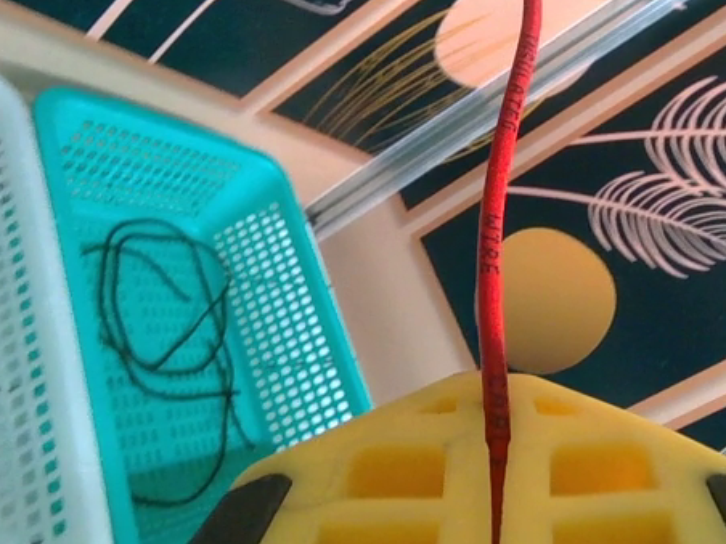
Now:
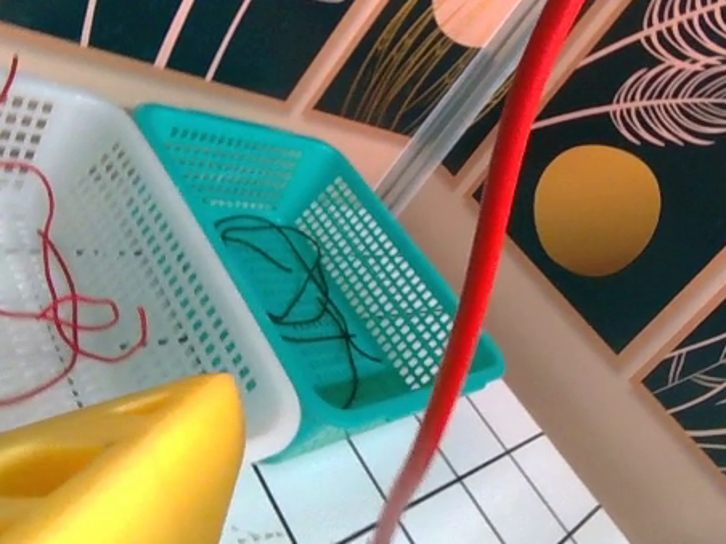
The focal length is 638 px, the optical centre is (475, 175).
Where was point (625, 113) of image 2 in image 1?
[605, 211]
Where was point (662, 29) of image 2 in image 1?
[671, 137]
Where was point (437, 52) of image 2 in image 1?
[427, 83]
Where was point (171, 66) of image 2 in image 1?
[107, 40]
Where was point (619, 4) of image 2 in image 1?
[635, 91]
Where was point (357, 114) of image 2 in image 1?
[320, 125]
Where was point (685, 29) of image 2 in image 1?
[695, 146]
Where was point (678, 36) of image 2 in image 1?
[686, 150]
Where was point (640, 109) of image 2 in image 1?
[621, 214]
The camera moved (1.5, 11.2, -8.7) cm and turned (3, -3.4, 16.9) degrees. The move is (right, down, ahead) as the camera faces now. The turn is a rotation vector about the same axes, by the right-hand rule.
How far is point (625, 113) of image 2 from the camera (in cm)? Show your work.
In image 1: (605, 211)
Lens distortion: small
Without the rotation = (605, 211) rotated by (-3, 3.4, -16.9) degrees = (655, 199)
Shift in y = 199 − 113 = 86 px
Pixels from centre = 199 − 175 = 24 px
Depth = (focal length × move down − pixels from centre × move ahead) ÷ shift = (638 × 11.2 − 24 × (-8.7)) ÷ 86 = (7145.6 − (-208.8)) ÷ 86 = 7354.4 ÷ 86 = 85.5 cm
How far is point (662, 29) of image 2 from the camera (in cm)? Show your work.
In image 1: (671, 137)
Lens distortion: small
Without the rotation = (671, 137) rotated by (-3, 3.4, -16.9) degrees = (697, 108)
Shift in y = 108 − 29 = 79 px
Pixels from centre = 108 − 175 = -67 px
Depth = (focal length × move down − pixels from centre × move ahead) ÷ shift = (638 × 11.2 − (-67) × (-8.7)) ÷ 79 = (7145.6 − 582.9) ÷ 79 = 6562.7 ÷ 79 = 83.1 cm
